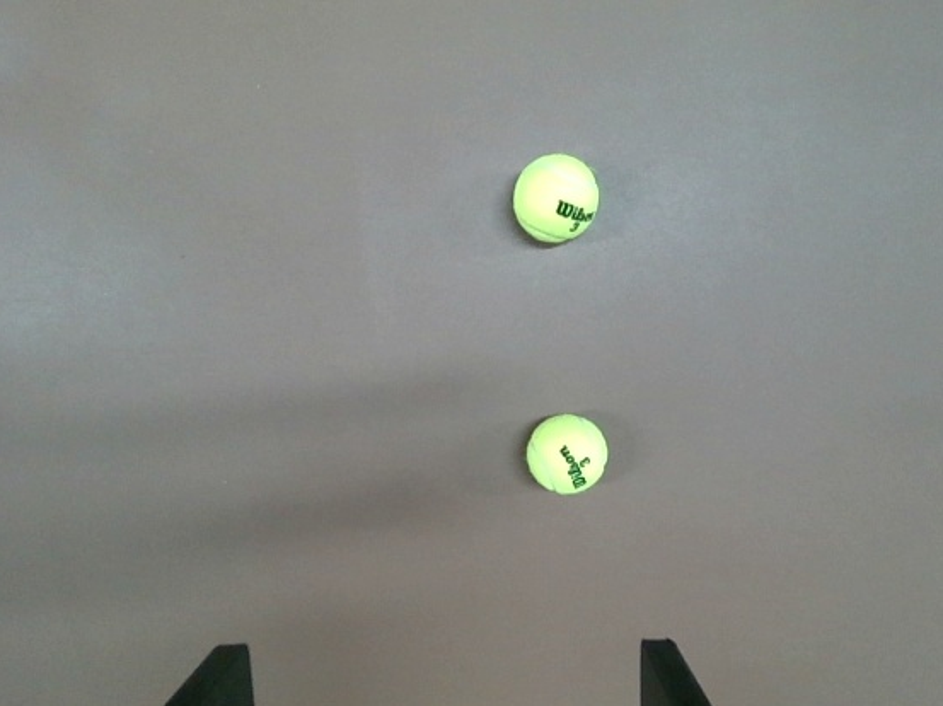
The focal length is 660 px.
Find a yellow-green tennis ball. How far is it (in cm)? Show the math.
Location: (556, 195)
Endpoints: (555, 154), (555, 243)
Size in the image = 243 - 154 = 89 px
Actual size: about 6.7 cm
Depth = focal length * actual size / size in the image = 660 * 6.7 / 89 = 49.7 cm
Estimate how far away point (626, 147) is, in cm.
55.1
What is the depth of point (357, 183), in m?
0.559
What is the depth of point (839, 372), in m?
0.584
